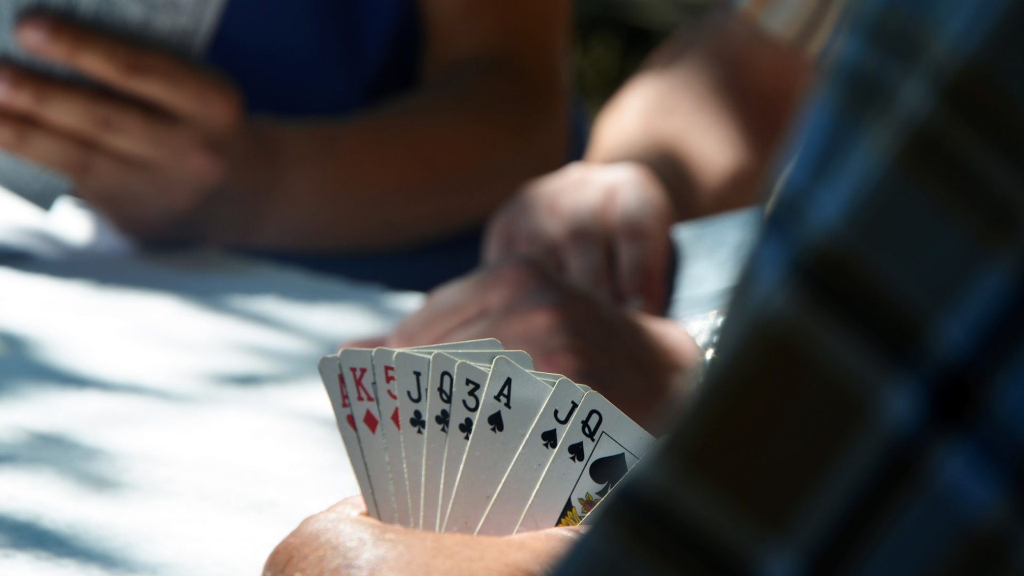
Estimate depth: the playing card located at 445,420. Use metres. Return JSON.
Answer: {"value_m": 0.619}
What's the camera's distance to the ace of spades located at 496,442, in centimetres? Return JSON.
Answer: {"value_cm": 61.3}
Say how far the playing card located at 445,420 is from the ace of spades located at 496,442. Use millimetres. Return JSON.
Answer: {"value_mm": 23}
